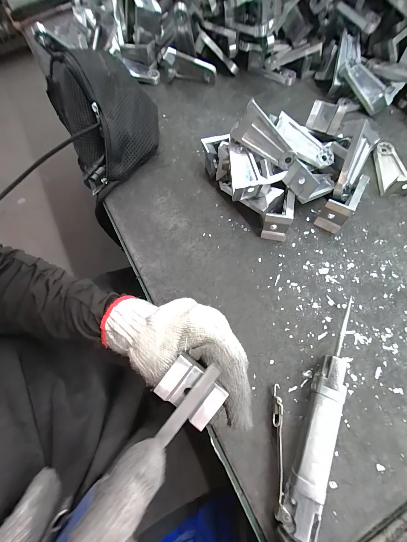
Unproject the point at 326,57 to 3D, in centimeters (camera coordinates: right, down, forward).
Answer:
(22.0, -38.5, 40.6)

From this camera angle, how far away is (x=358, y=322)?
259mm

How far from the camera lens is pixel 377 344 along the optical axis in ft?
0.82

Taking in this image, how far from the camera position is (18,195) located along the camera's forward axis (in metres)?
1.30

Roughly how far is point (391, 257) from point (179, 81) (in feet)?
1.58

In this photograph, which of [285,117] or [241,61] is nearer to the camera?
[285,117]

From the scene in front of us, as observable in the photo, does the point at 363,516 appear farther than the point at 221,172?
No

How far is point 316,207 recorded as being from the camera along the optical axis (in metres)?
0.32

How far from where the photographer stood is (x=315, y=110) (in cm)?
31.2

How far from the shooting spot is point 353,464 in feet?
0.69

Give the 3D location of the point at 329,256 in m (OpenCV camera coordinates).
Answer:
(0.163, -0.019, 0.292)

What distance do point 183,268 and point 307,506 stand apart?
250 millimetres

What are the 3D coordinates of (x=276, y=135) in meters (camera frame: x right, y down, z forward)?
(0.092, -0.173, 0.287)

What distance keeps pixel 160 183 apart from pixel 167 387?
292 mm

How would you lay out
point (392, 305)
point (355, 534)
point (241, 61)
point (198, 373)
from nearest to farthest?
point (198, 373)
point (355, 534)
point (392, 305)
point (241, 61)

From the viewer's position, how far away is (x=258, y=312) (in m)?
0.27

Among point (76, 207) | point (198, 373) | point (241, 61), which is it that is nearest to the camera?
point (198, 373)

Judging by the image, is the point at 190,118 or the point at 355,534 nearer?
the point at 355,534

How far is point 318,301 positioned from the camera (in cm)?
27.0

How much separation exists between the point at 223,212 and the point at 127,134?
181 millimetres

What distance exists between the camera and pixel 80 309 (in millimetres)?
219

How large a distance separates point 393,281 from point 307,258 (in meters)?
0.10

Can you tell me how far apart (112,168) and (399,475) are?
1.560 feet
